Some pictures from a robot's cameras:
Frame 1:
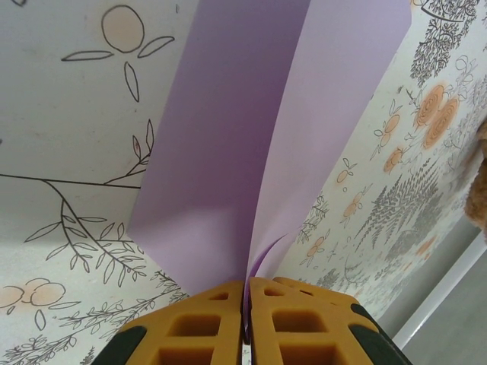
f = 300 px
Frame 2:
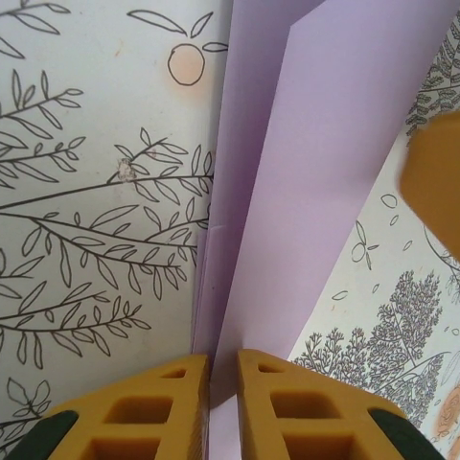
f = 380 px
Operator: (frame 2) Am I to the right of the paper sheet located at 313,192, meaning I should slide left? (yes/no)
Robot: no
